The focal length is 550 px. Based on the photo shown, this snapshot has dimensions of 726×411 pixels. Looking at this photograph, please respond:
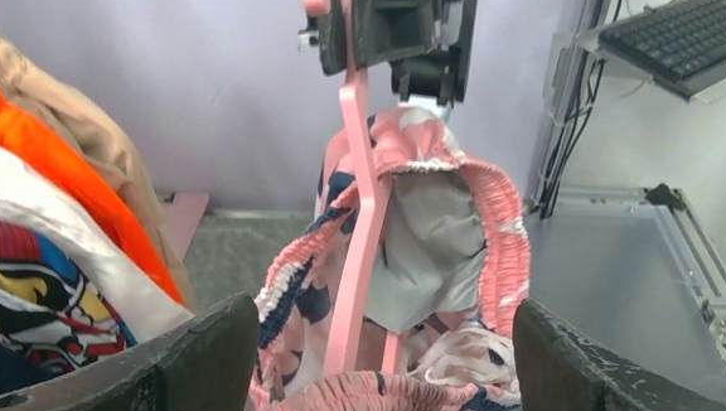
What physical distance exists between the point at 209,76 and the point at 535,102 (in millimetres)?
516

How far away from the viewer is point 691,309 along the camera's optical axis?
78.1 centimetres

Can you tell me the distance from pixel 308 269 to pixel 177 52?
694 mm

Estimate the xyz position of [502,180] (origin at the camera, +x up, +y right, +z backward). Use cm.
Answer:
(1.2, 7.1, -27.1)

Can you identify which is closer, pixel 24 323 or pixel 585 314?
pixel 24 323

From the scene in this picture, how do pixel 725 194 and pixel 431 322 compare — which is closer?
pixel 431 322

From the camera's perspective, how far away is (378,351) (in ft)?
0.96

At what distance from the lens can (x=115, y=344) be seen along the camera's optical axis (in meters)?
0.40

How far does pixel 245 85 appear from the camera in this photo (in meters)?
0.88

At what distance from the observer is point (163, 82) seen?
88.7 cm

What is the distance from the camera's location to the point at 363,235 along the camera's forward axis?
0.23 meters

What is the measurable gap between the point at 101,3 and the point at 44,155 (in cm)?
51.9

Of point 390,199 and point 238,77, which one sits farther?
point 238,77

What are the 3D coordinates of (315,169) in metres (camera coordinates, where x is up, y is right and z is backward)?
(0.062, -0.081, -0.977)

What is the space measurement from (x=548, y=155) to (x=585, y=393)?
0.85 meters

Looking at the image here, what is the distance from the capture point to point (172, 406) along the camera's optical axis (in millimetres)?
95

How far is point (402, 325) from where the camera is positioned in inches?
11.49

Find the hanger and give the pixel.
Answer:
[359,225]
